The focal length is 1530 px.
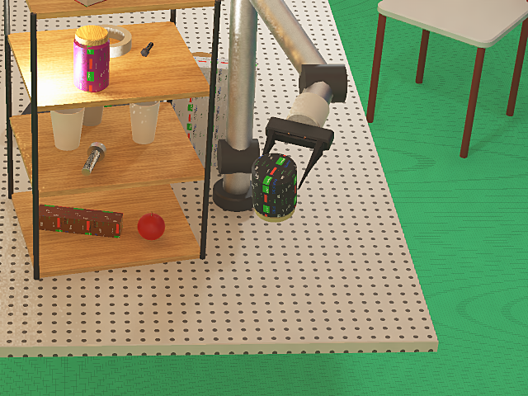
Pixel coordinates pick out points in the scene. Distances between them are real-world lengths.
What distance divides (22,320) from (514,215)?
237.1cm

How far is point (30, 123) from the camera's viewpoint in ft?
10.882

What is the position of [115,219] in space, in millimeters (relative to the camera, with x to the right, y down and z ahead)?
(-324, 48, 3317)

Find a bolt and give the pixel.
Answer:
[93,157]

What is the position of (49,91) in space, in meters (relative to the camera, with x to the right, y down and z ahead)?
(-0.425, -0.211, 3.032)

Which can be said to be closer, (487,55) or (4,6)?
(4,6)

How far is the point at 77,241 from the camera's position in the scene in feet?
10.845

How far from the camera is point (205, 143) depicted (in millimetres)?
3592

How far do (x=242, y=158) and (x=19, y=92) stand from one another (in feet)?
2.449

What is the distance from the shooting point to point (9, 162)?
3.394m

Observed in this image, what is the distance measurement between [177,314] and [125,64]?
1.726 feet

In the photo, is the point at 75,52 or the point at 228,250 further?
the point at 228,250

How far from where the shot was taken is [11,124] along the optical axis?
3309mm

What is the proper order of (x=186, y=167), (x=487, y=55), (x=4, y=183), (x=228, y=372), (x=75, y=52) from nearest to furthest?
(x=75, y=52) → (x=186, y=167) → (x=4, y=183) → (x=228, y=372) → (x=487, y=55)

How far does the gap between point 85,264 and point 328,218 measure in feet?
1.921

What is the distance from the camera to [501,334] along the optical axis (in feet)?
14.753

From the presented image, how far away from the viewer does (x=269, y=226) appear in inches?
135.00

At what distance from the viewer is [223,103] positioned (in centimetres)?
353.4

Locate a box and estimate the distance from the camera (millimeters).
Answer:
(80, 221), 3311 millimeters
